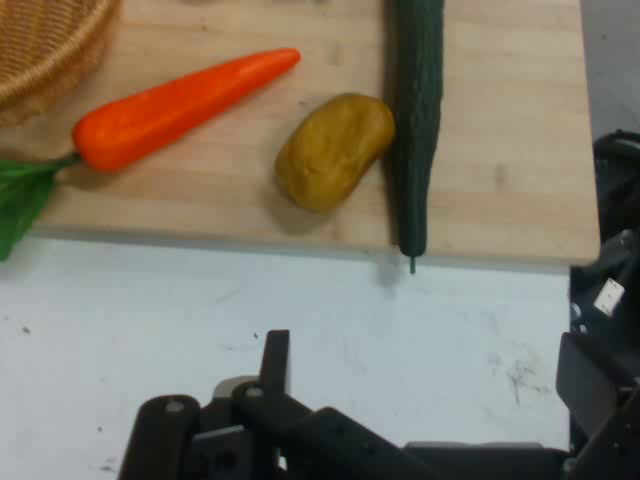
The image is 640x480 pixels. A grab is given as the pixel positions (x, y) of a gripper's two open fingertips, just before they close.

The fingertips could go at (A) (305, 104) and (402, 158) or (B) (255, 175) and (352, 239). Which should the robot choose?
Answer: A

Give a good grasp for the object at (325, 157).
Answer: [[292, 122], [376, 189]]

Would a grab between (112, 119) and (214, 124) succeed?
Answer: No

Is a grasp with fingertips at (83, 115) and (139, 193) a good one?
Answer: No

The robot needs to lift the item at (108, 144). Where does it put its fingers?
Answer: [[156, 75], [218, 147]]

